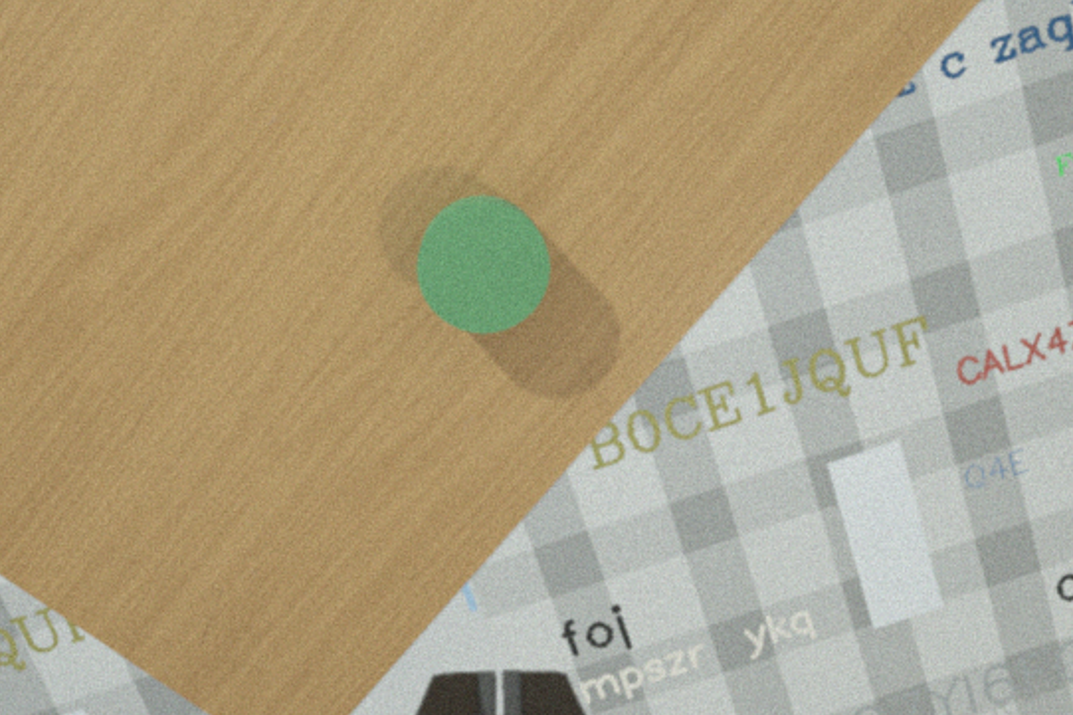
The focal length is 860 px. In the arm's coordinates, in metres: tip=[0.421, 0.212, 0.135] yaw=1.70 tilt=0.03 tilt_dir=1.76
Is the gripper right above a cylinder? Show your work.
Cylinder: at (484, 264)
Spot straight below the gripper: (473, 283)
Gap right in the image ≈ 0.004 m
Gap up in the image ≈ 0.007 m
Image right, in the arm's axes = (cos(yaw), sin(yaw)) = (cos(1.70), sin(1.70)) = (-0.129, 0.992)
Image up, in the arm's axes = (-sin(yaw), cos(yaw)) = (-0.992, -0.129)
Move = gap right * image right + gap up * image up = 0.004 * (-0.129, 0.992) + 0.007 * (-0.992, -0.129) = (-0.007, 0.003) m
New position = tip + move = (0.421, 0.212) + (-0.007, 0.003) = (0.414, 0.215) m
Length of the move = sqrt((-0.007)^2 + 0.003^2) = 0.008 m
Lined up (within 0.02 m)? 0.008 < 0.02, so yes
